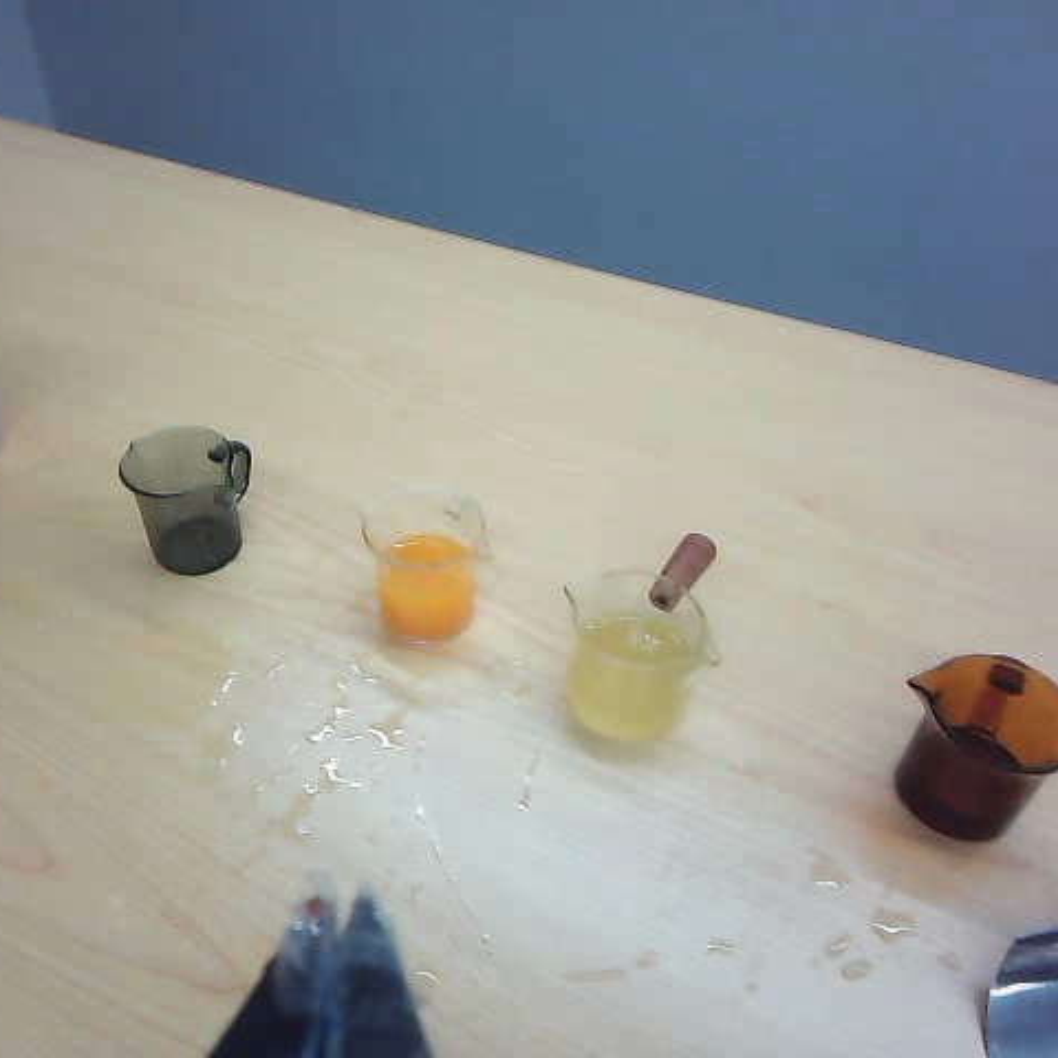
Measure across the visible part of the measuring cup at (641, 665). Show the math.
Actual size ≈ 8.2 cm
Opposite edges: (640, 571), (643, 738)
Size in pixels = sqrt((643 - 640)^2 + (738 - 571)^2) = 167 px
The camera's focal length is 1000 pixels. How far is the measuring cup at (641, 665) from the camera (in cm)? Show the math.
Depth = focal length * actual size / size in pixels = 1000 * 8.2 / 167 = 49.1 cm
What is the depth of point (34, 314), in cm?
74.2
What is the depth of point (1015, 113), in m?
1.214
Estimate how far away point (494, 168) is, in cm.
168.7
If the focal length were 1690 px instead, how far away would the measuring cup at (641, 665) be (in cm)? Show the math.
Depth = focal length * actual size / size in pixels = 1690 * 8.2 / 167 = 83.0 cm
